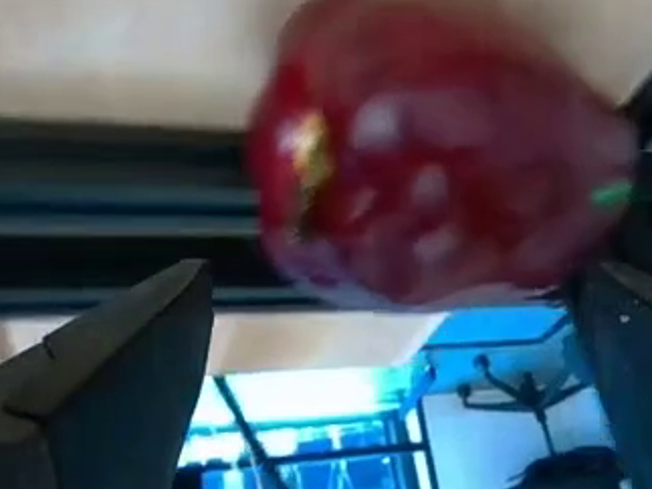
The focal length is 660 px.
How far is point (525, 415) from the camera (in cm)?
280.8
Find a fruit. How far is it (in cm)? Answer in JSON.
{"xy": [432, 174], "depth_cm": 12.4}
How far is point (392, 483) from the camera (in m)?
2.56
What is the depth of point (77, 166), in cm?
17.2
